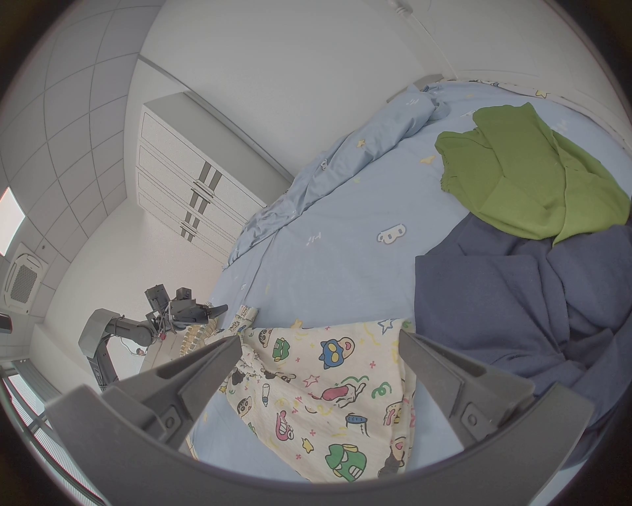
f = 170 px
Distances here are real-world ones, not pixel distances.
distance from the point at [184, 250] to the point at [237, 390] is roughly 2869 millimetres
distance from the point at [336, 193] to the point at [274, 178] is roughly 1291 millimetres
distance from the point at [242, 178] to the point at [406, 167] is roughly 1350 millimetres
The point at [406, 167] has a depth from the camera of 339 millimetres.
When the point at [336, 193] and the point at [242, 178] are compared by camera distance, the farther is the point at [242, 178].
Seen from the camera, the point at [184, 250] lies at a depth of 2352 millimetres.
